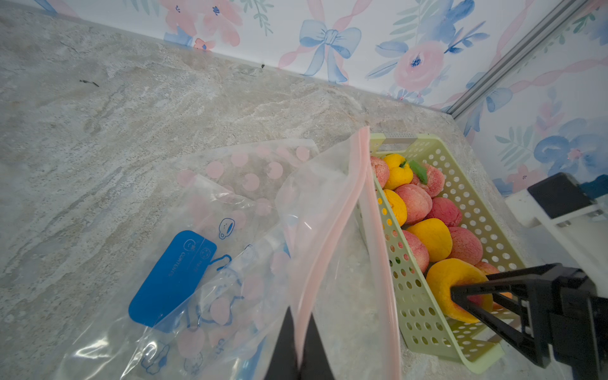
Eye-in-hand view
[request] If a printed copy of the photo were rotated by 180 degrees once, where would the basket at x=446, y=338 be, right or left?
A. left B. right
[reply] A
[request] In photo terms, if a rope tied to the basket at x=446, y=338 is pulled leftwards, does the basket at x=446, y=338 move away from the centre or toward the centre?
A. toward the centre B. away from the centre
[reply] A
